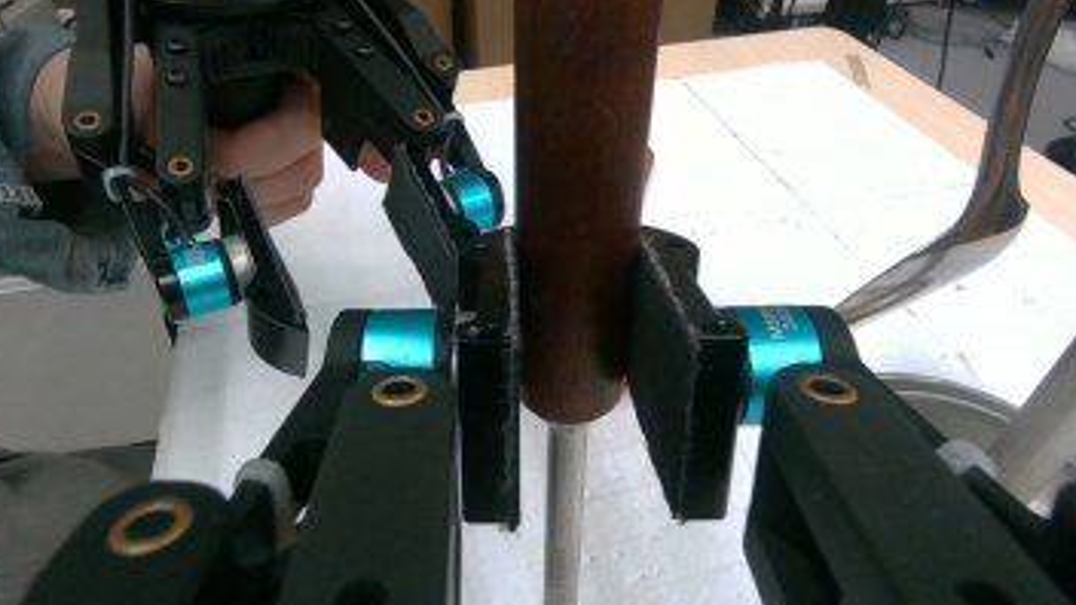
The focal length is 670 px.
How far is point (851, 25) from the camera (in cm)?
131.9
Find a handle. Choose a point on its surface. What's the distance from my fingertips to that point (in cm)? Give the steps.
Where the fingertips would meet: pixel (557, 296), depth ≈ 11.2 cm
Handle: pixel (588, 135), depth ≈ 8.4 cm
Forward = object depth − fingertip depth = 8.4 − 11.2 = -2.8 cm
Right of the fingertips ≈ 0.2 cm
Down from the fingertips ≈ -2.2 cm
Straight-line distance = √(forward² + right² + down²) = √((-2.8)² + 0.2² + (-2.2)²) = 3.6 cm
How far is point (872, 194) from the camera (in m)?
0.423
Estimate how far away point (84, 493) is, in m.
0.338
